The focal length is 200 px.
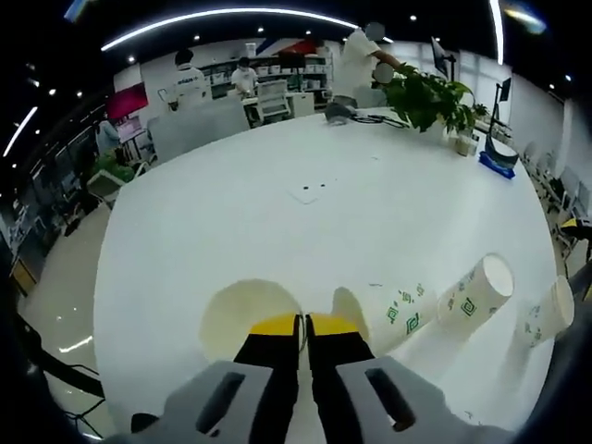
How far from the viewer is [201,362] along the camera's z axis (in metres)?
0.150

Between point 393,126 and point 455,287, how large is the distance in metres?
0.841

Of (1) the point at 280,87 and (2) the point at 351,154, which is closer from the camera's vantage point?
(2) the point at 351,154

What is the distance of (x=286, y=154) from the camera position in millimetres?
527

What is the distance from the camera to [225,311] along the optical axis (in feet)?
0.399

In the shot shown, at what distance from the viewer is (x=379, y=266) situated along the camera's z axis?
0.761ft

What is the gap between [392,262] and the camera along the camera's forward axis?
0.235 meters

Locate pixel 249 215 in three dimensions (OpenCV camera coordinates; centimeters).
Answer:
(-8.9, -1.1, 33.2)

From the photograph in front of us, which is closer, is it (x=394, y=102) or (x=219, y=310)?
(x=219, y=310)

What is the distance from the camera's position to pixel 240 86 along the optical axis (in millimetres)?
2932

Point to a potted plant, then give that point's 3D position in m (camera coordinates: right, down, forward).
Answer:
[427, 97], at (0.409, -0.399, 0.434)

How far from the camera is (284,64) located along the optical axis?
2.850 metres

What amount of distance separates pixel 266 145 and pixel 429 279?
58.6cm

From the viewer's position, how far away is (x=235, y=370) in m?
0.050

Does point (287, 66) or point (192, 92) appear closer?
point (192, 92)

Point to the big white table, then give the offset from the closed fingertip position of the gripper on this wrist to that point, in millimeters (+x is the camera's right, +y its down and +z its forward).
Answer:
(305, 213), offset (11, -64, 199)

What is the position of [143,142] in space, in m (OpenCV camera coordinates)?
(-3.410, -1.709, 2.959)

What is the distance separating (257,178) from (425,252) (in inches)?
14.28

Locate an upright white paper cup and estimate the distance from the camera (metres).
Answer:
[236, 313], 0.124 metres

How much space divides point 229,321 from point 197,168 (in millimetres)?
541
